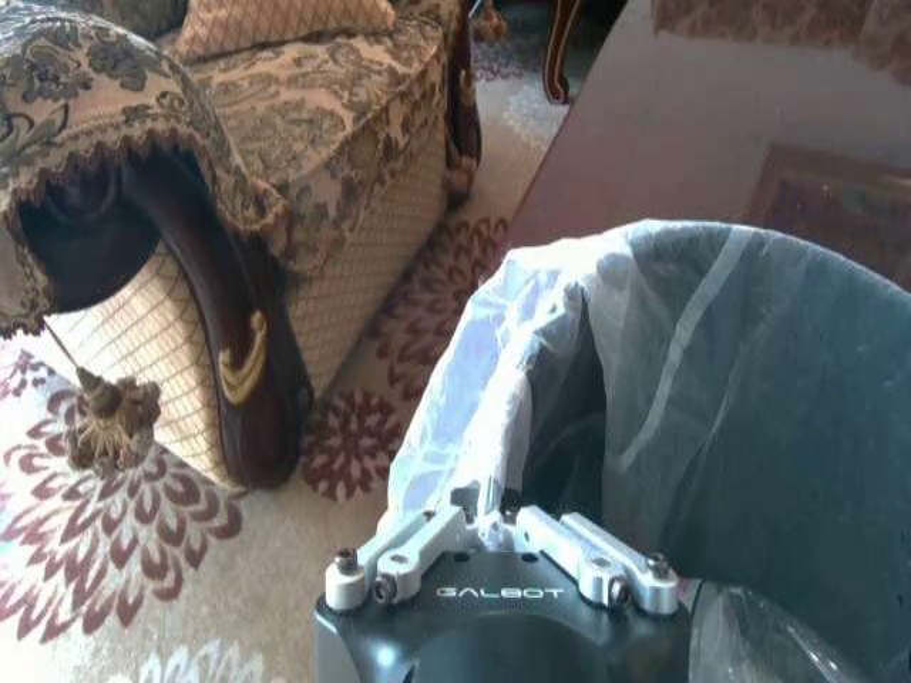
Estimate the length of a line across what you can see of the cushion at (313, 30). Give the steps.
True size ≈ 41.3 cm
Edges: (182, 30), (385, 30)
Apparent size = 385 - 182 = 203 px
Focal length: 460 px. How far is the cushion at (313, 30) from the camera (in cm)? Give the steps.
Depth = focal length * true size / apparent size = 460 * 41.3 / 203 = 93.6 cm
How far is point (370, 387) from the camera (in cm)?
107.9
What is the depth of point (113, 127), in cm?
45.7
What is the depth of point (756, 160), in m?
0.558
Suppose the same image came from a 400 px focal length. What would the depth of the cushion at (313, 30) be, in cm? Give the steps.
Depth = focal length * true size / apparent size = 400 * 41.3 / 203 = 81.4 cm
